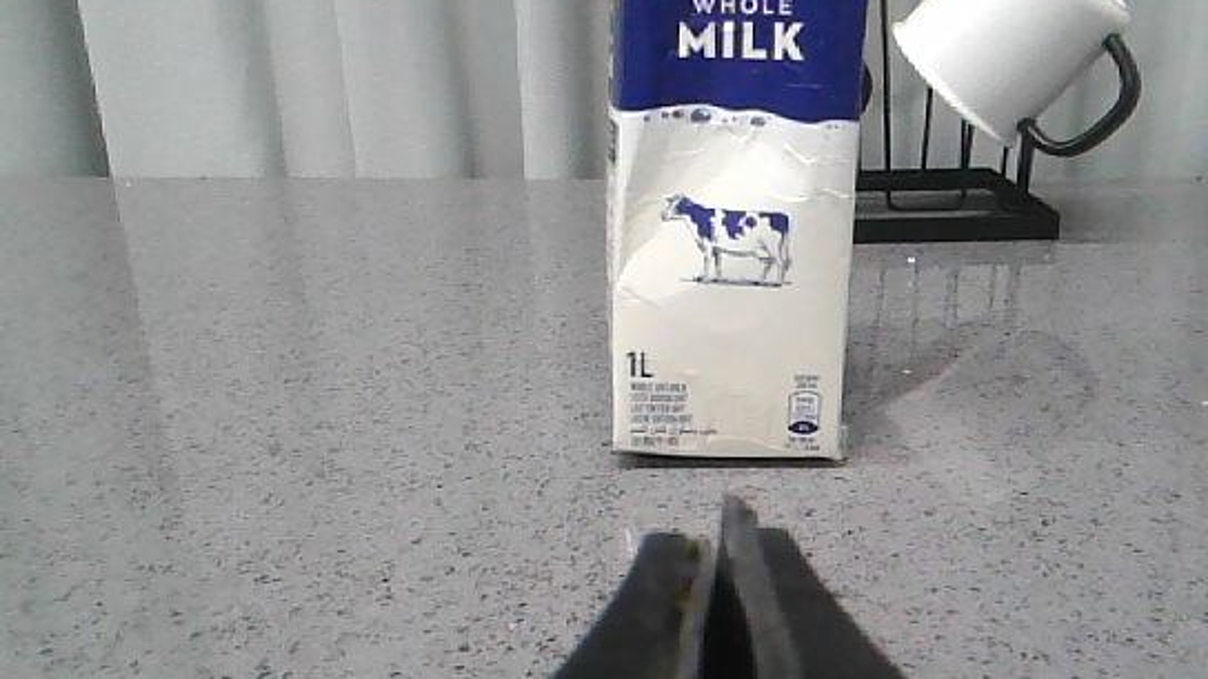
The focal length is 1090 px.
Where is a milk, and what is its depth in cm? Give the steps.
Position in the image: (736, 178)
Edge pixels: (607, 164), (856, 164)
Size in pixels = 856 - 607 = 249 px
Actual size ≈ 7.3 cm
Depth = focal length × actual size / size in pixels = 1090 × 7.3 / 249 = 32.0 cm
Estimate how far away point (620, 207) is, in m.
0.32
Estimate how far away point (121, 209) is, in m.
0.69
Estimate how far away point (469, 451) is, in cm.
36.7
